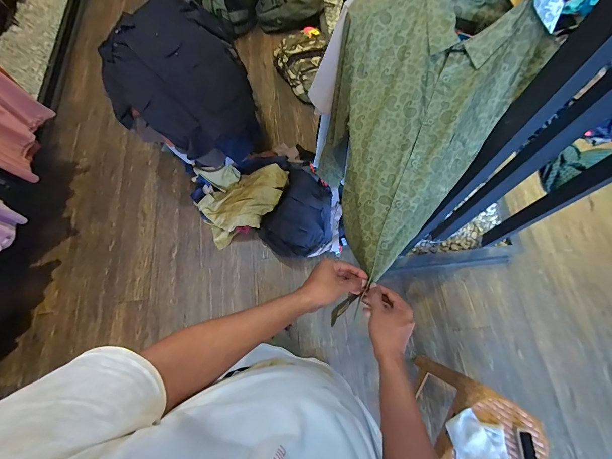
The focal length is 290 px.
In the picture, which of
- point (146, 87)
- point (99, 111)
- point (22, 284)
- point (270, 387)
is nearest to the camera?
point (270, 387)

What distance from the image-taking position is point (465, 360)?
1.33 m

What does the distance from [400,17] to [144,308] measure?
150.3 centimetres

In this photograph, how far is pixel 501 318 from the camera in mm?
1377

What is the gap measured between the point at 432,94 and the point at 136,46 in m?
1.11

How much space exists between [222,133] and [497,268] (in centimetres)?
143.3

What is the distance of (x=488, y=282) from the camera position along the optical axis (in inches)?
56.39

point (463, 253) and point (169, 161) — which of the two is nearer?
point (463, 253)

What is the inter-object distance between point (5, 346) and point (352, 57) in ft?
6.25

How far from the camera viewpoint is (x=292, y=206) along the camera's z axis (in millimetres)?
1379

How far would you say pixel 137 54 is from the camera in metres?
1.08

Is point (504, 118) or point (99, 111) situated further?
point (99, 111)

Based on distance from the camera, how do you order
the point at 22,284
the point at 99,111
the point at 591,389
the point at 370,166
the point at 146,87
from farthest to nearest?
the point at 99,111 > the point at 22,284 > the point at 591,389 > the point at 146,87 > the point at 370,166

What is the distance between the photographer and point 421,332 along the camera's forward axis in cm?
136.6

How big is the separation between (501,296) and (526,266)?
199 mm

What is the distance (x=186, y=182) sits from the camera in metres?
1.62

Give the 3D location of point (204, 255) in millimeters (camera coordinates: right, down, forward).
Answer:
(-527, 134, 1508)

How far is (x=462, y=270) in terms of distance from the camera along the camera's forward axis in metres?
1.45

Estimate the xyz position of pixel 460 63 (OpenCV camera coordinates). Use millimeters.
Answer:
(288, -309, 544)

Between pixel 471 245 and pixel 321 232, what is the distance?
0.75 metres

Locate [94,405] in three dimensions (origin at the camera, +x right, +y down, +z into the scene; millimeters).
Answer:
(-195, 162, 268)

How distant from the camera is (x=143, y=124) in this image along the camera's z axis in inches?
44.53

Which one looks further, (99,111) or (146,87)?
(99,111)
